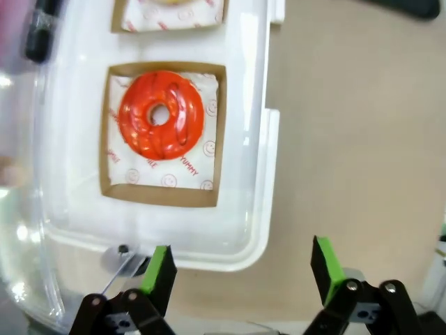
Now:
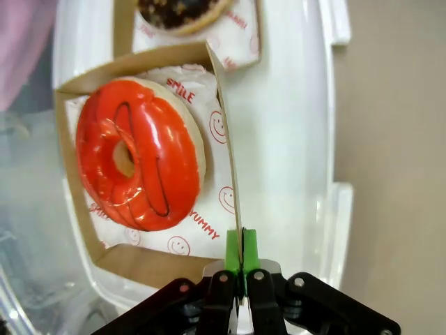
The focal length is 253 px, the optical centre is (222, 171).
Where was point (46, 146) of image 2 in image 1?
[28, 78]
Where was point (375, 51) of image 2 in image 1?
[301, 32]
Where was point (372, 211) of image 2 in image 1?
[295, 140]
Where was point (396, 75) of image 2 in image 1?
[314, 47]
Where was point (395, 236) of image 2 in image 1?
[315, 163]
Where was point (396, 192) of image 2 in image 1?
[313, 127]
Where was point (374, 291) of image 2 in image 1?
[303, 214]
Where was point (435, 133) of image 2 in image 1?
[343, 89]
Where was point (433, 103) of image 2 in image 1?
[341, 68]
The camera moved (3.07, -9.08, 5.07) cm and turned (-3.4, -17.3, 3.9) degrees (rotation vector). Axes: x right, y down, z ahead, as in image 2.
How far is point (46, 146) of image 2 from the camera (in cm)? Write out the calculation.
Same point in image 1: (28, 78)
Lens distortion: too large to triangulate
Estimated depth: about 24.2 cm
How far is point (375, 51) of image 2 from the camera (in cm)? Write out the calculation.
Same point in image 1: (301, 32)
Lens distortion: too large to triangulate
Estimated depth: about 15.6 cm
